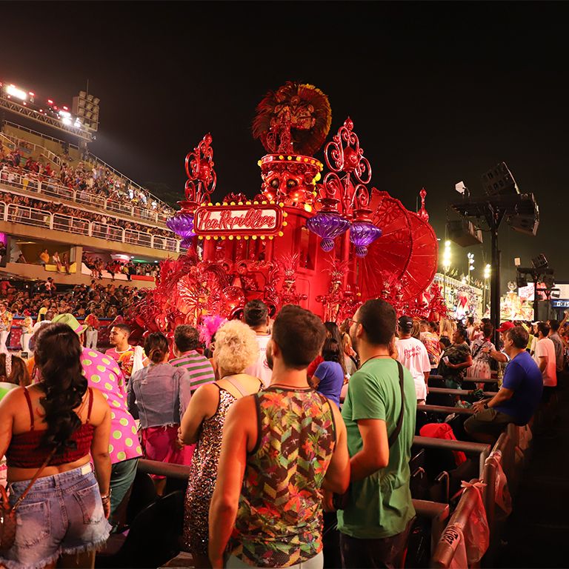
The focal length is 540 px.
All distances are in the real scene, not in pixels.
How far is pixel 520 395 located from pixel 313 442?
13.9 feet

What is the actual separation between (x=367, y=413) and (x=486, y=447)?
2.23 meters

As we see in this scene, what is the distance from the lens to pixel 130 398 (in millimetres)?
4340

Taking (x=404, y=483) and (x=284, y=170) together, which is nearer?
(x=404, y=483)

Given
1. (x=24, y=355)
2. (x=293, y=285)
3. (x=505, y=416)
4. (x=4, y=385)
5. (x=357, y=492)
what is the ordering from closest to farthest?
(x=357, y=492), (x=4, y=385), (x=505, y=416), (x=293, y=285), (x=24, y=355)

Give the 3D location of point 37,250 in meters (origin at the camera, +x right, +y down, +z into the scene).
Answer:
(-16.31, -2.22, 35.78)

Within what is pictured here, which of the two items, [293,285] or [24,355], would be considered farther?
[24,355]

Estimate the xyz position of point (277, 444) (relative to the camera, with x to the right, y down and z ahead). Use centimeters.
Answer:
(-3, 63, 212)

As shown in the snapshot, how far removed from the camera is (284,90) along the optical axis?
14.4 meters

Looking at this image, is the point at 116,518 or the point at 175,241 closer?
the point at 116,518

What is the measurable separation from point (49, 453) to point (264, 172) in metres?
12.2

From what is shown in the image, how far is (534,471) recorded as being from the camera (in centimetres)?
722

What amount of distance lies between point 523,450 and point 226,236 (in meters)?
7.97

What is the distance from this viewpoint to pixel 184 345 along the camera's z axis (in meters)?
4.71

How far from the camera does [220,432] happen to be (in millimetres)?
2830

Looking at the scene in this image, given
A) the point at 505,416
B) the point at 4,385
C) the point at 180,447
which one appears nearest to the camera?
the point at 4,385

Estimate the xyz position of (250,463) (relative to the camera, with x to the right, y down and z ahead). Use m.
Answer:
(-0.14, 0.71, 2.15)

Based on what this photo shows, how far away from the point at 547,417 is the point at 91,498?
381 inches

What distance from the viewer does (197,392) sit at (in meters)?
2.83

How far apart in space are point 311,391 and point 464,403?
18.5 ft

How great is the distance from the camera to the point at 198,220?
1314cm

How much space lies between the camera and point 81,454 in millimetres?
2766

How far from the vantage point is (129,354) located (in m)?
6.48
